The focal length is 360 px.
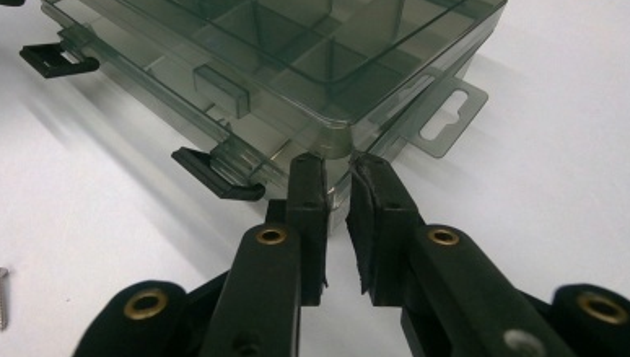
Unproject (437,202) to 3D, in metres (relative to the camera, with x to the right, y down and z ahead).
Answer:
(0.054, 0.011, 0.158)

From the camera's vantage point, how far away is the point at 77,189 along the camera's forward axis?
0.536 ft

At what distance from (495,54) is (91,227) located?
234 millimetres

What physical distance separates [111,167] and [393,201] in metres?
0.149

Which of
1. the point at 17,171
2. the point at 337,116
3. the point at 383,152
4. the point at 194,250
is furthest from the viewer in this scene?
the point at 17,171

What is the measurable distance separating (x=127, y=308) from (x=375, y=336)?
9.6cm

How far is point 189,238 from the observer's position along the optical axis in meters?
0.149

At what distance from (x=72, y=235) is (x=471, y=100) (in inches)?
6.84

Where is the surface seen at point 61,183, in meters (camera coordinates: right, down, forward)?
(-0.121, 0.002, 0.165)

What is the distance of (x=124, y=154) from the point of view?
0.174 metres

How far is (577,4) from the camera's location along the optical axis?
0.237 meters

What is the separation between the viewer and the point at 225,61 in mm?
101

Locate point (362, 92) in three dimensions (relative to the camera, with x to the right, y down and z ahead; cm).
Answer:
(1.2, -2.3, 9.4)

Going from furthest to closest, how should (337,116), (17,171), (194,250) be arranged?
(17,171)
(194,250)
(337,116)

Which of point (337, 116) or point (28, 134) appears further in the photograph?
point (28, 134)

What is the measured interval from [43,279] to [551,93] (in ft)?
0.851

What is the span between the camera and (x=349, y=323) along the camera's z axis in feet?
0.430

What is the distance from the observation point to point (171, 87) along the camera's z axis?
5.37 inches

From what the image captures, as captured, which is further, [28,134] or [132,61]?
[28,134]

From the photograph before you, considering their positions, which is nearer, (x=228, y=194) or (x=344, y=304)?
(x=228, y=194)

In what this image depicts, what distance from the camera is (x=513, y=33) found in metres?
0.221

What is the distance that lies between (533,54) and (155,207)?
0.741 ft

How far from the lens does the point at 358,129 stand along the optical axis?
8.9 cm
